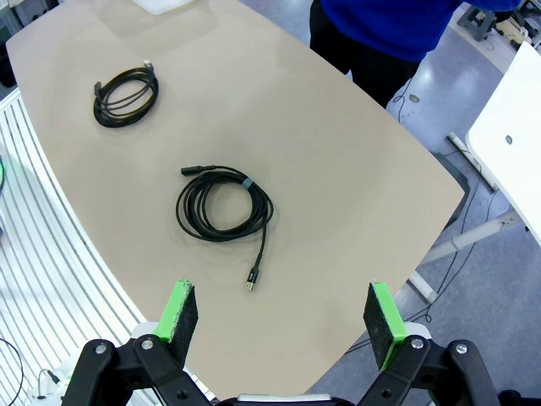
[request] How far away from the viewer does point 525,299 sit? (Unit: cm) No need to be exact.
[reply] 143 cm
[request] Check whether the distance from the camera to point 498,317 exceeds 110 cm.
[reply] yep
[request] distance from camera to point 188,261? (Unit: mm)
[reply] 446 mm
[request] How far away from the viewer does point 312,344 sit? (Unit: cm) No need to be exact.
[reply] 42 cm
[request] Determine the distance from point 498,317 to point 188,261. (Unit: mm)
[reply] 1832 mm
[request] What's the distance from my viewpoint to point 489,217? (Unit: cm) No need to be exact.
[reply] 161 cm
